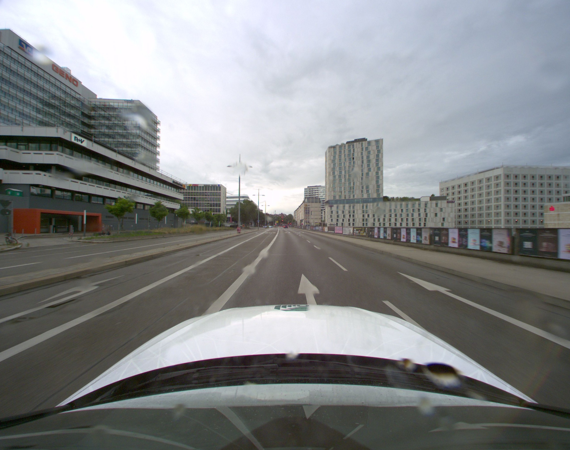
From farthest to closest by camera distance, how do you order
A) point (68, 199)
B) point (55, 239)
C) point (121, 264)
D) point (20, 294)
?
point (68, 199) > point (55, 239) > point (121, 264) > point (20, 294)

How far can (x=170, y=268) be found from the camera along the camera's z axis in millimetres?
7976

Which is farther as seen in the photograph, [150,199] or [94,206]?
[150,199]

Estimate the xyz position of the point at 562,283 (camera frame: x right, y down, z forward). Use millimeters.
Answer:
(6171, 1322, 4806)

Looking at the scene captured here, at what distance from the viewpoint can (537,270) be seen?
20.0 feet

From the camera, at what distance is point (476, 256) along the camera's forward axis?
8.66m

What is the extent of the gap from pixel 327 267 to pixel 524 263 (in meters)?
6.45

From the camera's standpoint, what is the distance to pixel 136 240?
26181 millimetres

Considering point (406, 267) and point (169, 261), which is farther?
point (169, 261)

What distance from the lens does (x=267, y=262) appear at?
8836 millimetres

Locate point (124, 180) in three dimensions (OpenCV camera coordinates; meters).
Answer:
(-39.64, -10.18, 51.34)

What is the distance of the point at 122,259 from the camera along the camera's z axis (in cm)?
894

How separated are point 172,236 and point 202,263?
31.2 m

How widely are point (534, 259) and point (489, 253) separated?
149 centimetres

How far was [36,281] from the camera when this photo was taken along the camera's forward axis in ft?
18.3

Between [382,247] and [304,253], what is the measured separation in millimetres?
5087

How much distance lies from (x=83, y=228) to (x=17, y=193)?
34.7ft

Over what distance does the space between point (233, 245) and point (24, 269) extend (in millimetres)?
10250

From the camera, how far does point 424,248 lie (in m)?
11.7

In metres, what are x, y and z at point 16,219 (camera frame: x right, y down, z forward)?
(-39.89, -0.58, 31.19)

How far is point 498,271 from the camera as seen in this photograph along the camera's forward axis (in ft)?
19.9

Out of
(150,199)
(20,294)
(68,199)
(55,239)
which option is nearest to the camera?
(20,294)

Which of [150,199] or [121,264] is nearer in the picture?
[121,264]
